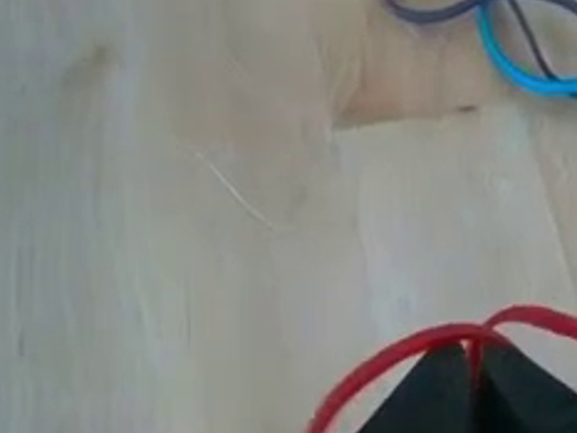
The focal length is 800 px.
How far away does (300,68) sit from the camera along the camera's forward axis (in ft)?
0.638

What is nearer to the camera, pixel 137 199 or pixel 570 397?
pixel 570 397

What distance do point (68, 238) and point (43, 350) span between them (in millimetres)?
25

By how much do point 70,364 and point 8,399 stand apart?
1.4 cm

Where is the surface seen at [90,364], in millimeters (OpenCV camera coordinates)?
(-40, 31, 172)

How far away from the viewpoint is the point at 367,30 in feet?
0.644

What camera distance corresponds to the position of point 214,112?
7.60 inches

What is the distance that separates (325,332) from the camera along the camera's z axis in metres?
0.167

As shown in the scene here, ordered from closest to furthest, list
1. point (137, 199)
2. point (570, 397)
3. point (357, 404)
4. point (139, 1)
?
point (570, 397), point (357, 404), point (137, 199), point (139, 1)

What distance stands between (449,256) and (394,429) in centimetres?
9.7

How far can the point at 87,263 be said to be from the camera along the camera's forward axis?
0.596ft

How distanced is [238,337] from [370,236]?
3.5cm

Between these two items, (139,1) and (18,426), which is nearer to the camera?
(18,426)

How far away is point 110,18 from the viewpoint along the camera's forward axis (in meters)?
0.209

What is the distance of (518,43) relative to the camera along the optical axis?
189 mm

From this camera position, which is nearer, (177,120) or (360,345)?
(360,345)

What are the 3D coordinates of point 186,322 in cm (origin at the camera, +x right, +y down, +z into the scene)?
(-2.1, 2.2, 17.2)

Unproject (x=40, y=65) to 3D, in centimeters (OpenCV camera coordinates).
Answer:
(-5.9, -3.7, 20.6)

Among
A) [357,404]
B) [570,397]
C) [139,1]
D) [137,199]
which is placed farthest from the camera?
[139,1]

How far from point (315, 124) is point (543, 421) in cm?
12.1

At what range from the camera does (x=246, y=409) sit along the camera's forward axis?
16.3 cm

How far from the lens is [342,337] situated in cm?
16.6

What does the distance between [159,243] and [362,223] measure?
0.045 metres
